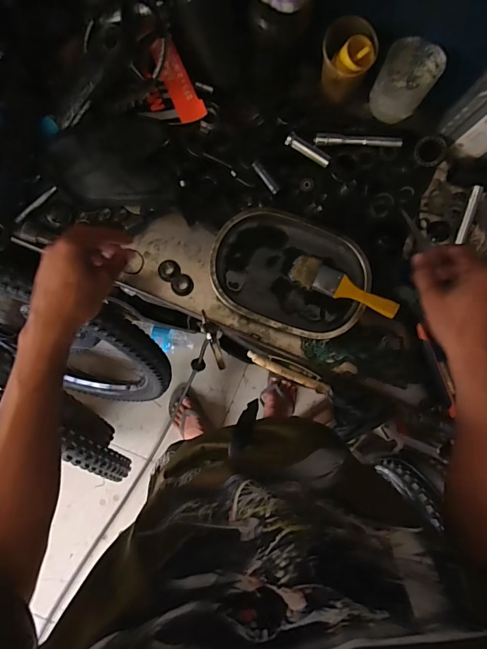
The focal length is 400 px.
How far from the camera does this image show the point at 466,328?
15.30 inches

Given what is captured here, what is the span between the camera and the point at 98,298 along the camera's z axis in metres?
0.428

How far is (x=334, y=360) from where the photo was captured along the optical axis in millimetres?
562

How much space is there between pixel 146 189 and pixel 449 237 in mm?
439

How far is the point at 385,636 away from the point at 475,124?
567 millimetres

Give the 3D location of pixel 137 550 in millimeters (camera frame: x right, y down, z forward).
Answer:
(-82, 175, 309)

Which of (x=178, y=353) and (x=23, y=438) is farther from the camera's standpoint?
(x=178, y=353)

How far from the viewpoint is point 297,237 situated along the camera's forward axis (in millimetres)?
568

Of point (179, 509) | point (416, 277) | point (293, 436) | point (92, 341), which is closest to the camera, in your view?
point (179, 509)

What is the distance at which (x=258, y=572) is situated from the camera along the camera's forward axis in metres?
0.262

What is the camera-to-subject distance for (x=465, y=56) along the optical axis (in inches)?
19.57

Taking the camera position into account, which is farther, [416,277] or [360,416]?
[360,416]

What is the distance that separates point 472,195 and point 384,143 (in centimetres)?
14.3

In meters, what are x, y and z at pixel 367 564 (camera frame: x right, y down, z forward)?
(0.078, 0.152, 0.252)

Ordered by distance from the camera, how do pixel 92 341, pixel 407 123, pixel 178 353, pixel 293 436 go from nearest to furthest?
1. pixel 293 436
2. pixel 407 123
3. pixel 92 341
4. pixel 178 353

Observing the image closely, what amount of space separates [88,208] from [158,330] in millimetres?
813

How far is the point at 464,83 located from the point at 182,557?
2.098 feet

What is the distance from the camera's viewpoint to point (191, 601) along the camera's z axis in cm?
23.4

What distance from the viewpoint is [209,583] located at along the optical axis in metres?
0.254

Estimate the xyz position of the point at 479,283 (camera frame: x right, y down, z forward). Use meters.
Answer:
(0.231, -0.040, 0.391)

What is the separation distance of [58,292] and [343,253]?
1.220ft

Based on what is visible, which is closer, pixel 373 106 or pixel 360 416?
pixel 373 106

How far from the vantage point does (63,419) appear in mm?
841
